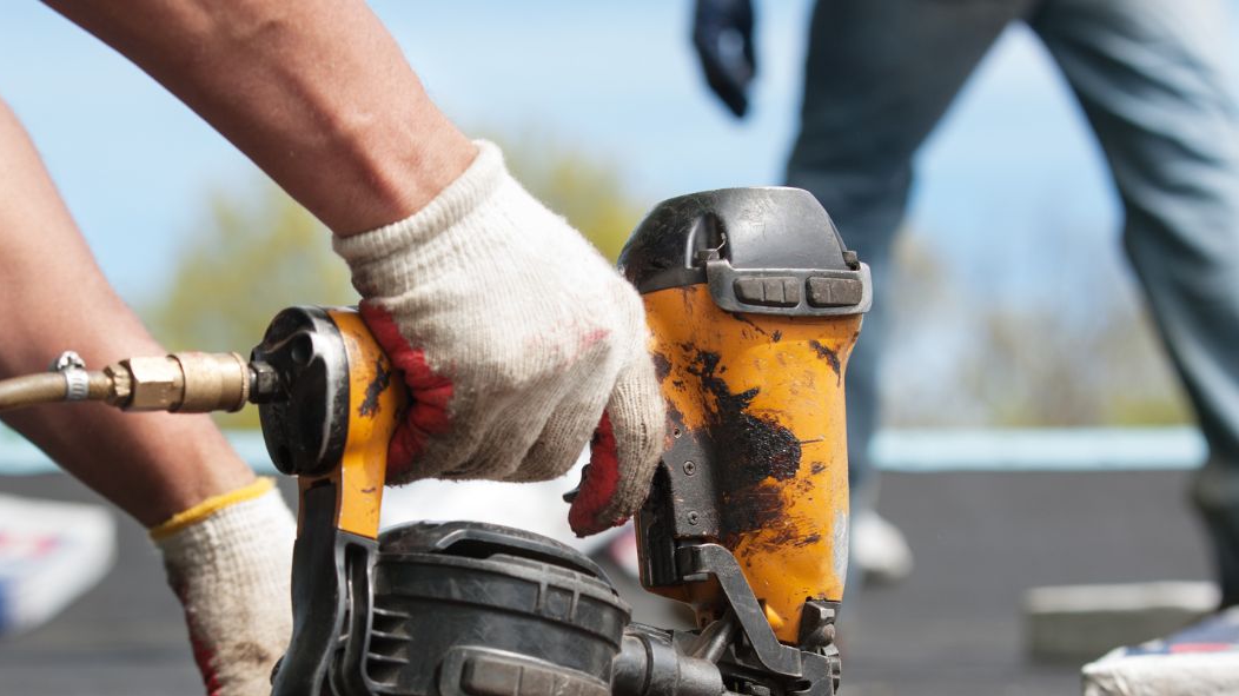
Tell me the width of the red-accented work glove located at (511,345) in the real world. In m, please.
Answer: The red-accented work glove located at (511,345): about 0.112 metres.
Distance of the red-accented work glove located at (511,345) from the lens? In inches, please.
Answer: Roughly 35.8 inches.
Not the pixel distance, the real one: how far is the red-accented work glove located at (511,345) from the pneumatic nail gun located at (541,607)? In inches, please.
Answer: The distance is about 4.0 inches.
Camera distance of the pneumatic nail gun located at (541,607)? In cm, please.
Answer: Depth: 90.2 centimetres.
